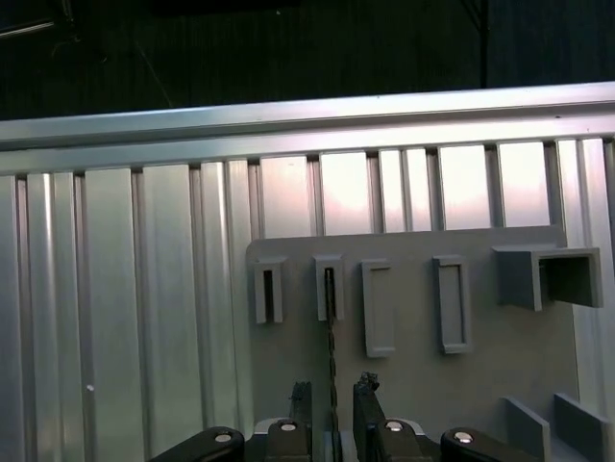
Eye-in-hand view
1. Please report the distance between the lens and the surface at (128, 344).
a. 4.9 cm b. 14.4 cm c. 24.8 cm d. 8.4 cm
c
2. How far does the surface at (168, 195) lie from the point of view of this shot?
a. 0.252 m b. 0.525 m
a
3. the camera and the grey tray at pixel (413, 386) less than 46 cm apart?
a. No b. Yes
b
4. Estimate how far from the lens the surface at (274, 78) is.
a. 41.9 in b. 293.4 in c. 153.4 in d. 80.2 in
a
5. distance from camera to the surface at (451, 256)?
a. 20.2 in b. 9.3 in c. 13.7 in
b
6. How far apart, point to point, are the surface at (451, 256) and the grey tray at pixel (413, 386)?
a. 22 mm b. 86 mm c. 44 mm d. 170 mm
b
